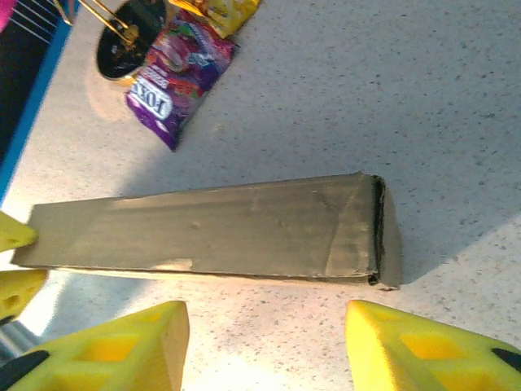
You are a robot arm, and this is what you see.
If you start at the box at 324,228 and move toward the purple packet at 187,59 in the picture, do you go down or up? Up
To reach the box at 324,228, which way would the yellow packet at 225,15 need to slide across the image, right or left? Right
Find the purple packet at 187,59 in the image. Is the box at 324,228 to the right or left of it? Right
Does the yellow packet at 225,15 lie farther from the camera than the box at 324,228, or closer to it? Farther
